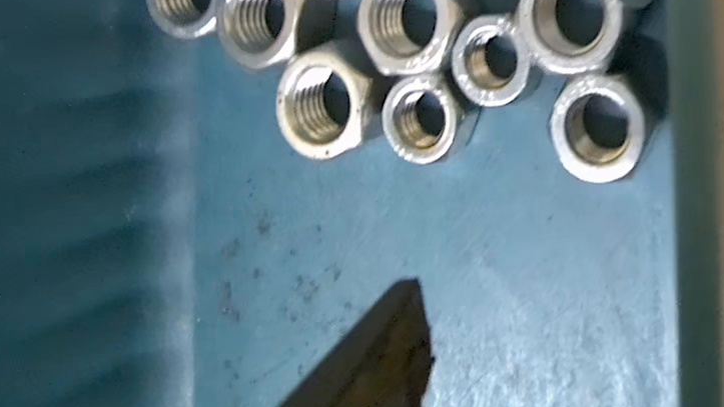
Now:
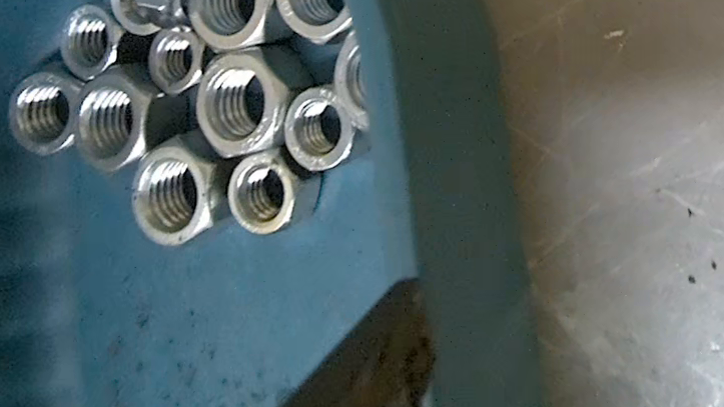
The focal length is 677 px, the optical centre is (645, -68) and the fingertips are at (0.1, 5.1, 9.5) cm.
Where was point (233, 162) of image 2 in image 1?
[390, 81]
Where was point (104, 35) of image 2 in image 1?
out of view
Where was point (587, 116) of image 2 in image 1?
out of view
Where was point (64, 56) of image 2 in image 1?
out of view
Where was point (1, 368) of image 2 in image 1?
[115, 253]
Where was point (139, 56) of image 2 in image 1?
out of view
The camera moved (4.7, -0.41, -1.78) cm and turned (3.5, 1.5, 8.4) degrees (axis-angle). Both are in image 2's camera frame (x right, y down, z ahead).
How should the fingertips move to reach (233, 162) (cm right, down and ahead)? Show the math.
Same point in image 1: (390, 81)
Lens distortion: small
With the camera's turn undone = (390, 81) rotated by (-3.5, -1.5, -8.4) degrees = (393, 165)
Parallax in x = 393 - 233 = 160 px
Pixels from centre = 393 - 645 = -252 px
Depth = (focal length * move right - pixels from centre * move ahead) / parallax = (677 * 4.7 - (-252) * (-1.78)) / 160 = (3181.9 - 448.56) / 160 = 2733.34 / 160 = 17.1 cm
Right of the camera: about -10.5 cm
Down from the camera: about 5.5 cm
From the fingertips = (right, down, depth) - fingertips = (-10.5, 5.5, 17.1) - (0.1, 5.1, 9.5) = (-10.6, 0.4, 7.6) cm
Between the fingers? no
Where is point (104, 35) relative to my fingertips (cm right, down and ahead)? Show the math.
Same point in image 1: out of view, so can't triangulate
Depth by eye: about 18.7 cm
Right of the camera: about -15.0 cm
Down from the camera: about 2.7 cm
From the fingertips = (right, down, depth) - fingertips = (-15.0, 2.7, 18.7) - (0.1, 5.1, 9.5) = (-15.1, -2.4, 9.2) cm
Between the fingers? no
